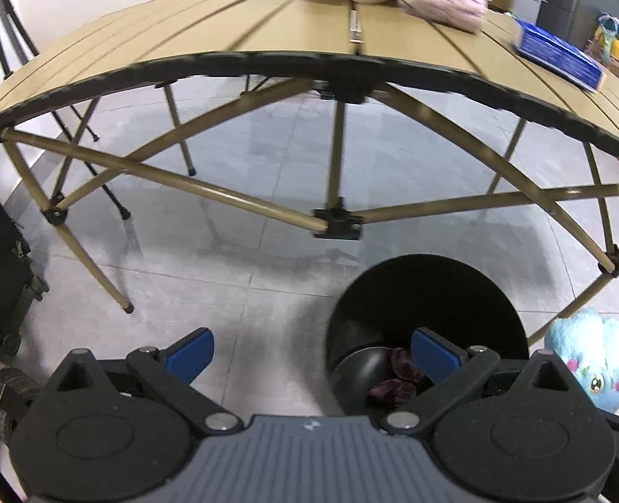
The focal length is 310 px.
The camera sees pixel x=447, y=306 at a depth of 14.1 in.
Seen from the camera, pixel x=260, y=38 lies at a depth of 5.2 in.
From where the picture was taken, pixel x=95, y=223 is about 28.2 in away.
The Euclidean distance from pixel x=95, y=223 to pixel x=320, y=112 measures 31.6 in.
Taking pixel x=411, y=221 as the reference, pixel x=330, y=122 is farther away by 9.8 in.
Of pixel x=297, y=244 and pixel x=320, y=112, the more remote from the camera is pixel x=320, y=112.
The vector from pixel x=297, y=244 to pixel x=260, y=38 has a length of 21.5 in.
